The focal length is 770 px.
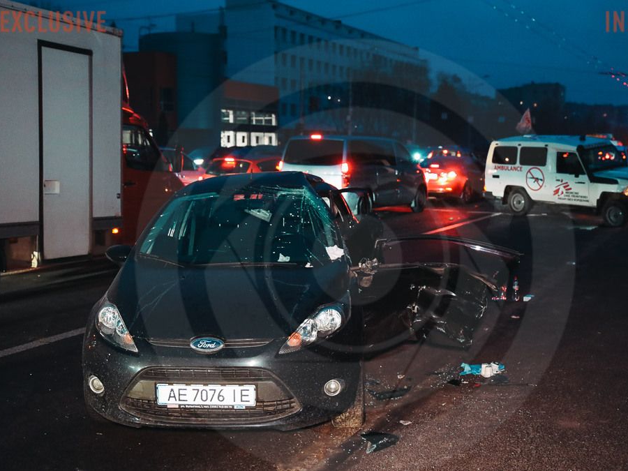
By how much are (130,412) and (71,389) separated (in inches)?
58.8

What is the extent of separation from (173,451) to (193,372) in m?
0.58

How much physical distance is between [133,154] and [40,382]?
248 inches

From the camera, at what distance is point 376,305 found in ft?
20.2

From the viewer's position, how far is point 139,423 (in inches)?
171

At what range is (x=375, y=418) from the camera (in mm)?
5073

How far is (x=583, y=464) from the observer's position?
13.8ft

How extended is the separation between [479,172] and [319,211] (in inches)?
786

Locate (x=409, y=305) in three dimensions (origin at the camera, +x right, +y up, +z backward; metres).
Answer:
(0.81, -0.60, -6.59)

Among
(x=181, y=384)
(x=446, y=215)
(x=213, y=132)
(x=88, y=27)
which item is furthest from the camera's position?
(x=213, y=132)

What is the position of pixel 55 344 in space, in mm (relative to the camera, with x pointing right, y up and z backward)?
(-2292, -966, -6979)

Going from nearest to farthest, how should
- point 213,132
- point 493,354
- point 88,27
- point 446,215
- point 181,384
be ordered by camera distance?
1. point 181,384
2. point 493,354
3. point 88,27
4. point 446,215
5. point 213,132

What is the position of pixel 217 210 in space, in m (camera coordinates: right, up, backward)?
(-0.73, 0.19, -5.93)

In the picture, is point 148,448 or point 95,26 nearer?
point 148,448

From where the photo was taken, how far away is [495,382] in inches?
229

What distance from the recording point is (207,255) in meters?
5.50

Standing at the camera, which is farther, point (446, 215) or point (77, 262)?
point (446, 215)

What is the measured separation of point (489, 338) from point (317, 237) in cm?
244

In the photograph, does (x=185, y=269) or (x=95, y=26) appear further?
(x=95, y=26)

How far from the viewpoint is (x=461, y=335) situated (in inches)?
271

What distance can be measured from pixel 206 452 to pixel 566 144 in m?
15.4

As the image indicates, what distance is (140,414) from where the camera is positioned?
171 inches

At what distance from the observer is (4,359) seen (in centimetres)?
651
